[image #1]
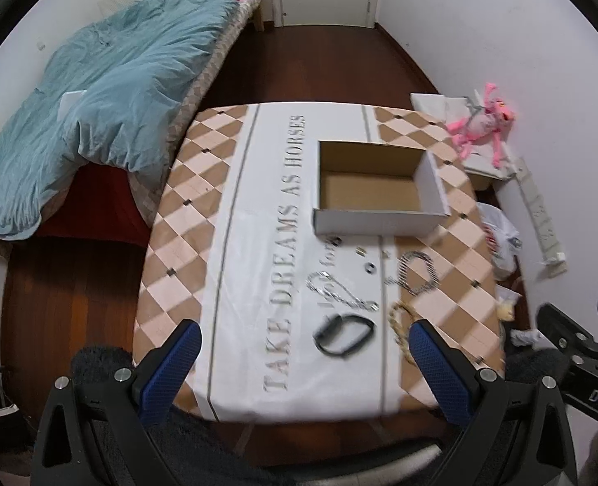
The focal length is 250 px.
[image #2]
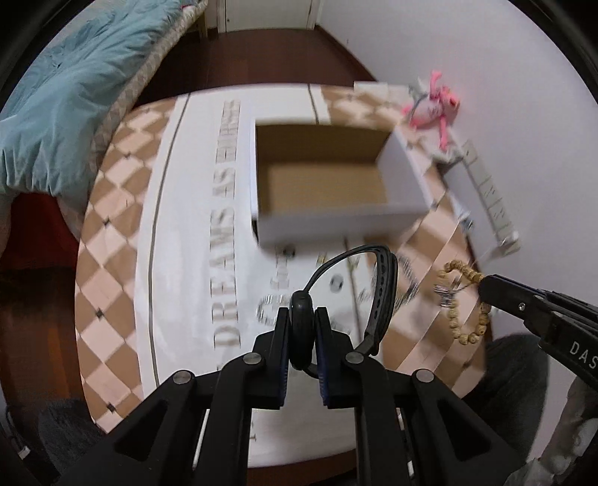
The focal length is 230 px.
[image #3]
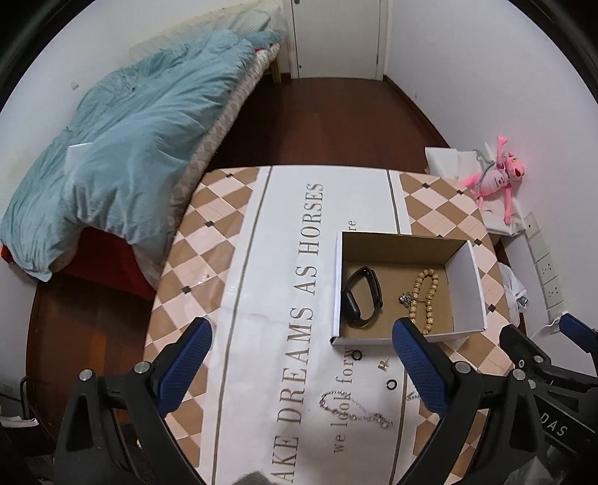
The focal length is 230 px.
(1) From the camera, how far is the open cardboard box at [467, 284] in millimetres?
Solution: 234
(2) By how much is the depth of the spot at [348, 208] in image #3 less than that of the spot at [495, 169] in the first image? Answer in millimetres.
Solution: 356
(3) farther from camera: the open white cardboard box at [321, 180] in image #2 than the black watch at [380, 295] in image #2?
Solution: Yes.
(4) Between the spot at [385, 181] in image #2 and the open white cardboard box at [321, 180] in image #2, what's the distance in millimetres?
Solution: 89
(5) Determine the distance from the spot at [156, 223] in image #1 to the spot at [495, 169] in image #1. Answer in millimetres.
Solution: 1073
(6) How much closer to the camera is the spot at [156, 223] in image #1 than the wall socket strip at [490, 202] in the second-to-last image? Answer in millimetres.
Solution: 219
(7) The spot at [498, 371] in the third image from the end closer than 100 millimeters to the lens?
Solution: No.
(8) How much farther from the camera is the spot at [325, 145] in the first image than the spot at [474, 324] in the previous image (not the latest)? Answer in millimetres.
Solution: 104
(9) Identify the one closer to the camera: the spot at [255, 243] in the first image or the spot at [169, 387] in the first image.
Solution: spot at [169, 387] in the first image
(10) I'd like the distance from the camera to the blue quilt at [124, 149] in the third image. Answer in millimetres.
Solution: 296
